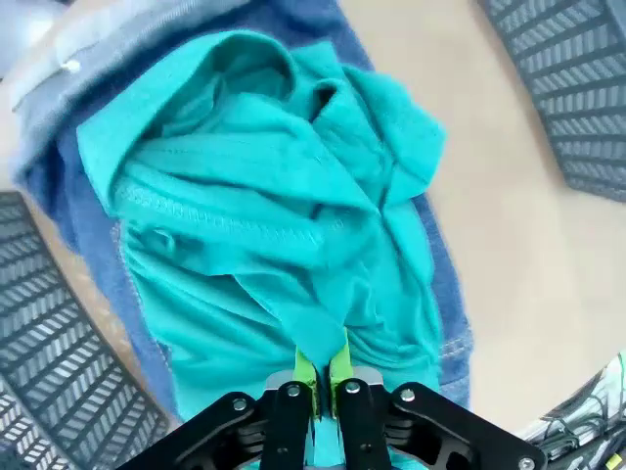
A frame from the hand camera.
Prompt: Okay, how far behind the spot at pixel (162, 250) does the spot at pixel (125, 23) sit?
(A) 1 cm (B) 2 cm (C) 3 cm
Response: C

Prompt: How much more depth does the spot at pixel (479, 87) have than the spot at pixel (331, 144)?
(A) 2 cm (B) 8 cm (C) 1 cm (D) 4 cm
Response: B

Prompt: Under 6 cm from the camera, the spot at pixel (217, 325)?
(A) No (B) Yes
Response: A

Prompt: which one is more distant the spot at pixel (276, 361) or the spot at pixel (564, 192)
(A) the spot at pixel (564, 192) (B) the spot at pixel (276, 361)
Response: A

